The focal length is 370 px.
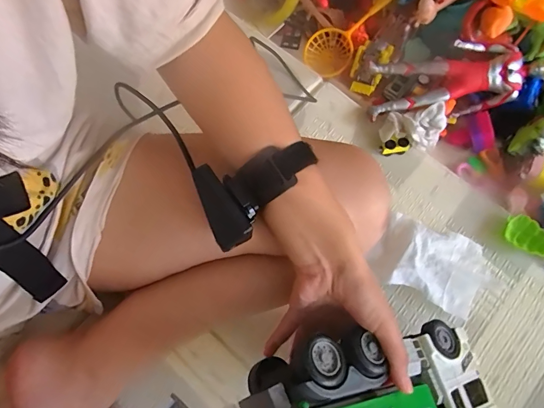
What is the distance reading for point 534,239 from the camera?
18.33 inches

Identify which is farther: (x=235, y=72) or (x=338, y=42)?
(x=338, y=42)

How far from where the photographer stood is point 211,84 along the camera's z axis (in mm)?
283

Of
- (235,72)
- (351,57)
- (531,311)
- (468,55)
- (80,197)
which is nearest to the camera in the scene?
(235,72)

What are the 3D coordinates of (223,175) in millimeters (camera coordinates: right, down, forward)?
(-41, -24, 311)

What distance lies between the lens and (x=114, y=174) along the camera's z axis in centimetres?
37.2

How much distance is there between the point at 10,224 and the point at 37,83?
0.13 meters

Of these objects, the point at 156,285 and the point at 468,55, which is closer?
the point at 156,285

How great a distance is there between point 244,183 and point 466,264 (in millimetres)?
336

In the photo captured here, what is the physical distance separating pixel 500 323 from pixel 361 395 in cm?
27.7

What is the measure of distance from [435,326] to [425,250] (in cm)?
12.0

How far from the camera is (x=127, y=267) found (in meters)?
0.38

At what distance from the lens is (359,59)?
562mm

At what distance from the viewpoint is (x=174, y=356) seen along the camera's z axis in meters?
0.44

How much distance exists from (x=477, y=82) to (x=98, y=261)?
1.704 feet

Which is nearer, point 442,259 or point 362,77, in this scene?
point 442,259

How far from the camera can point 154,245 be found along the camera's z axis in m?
0.37

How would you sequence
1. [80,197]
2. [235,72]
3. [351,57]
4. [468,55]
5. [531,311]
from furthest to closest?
[351,57]
[468,55]
[531,311]
[80,197]
[235,72]

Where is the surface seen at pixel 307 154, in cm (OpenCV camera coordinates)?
(2.9, -4.0, 29.5)

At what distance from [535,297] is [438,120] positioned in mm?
262

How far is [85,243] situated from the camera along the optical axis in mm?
365

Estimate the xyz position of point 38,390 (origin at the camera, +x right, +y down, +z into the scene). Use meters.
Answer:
(-0.237, 0.189, 0.378)

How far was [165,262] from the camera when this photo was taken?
0.37m
